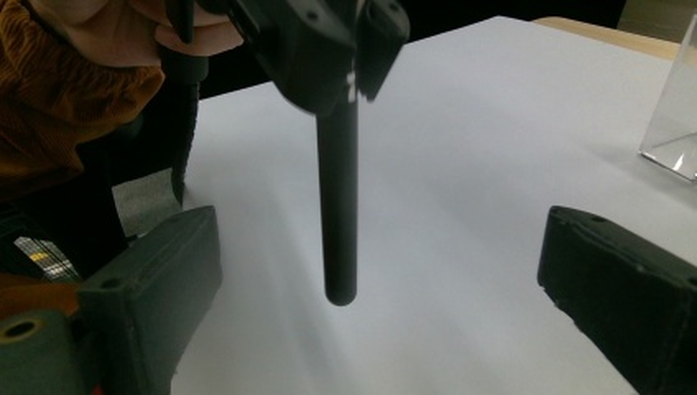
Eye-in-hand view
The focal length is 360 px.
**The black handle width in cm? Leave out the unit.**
1.1

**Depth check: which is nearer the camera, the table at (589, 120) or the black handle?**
black handle

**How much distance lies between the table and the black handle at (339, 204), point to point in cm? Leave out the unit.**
30.0

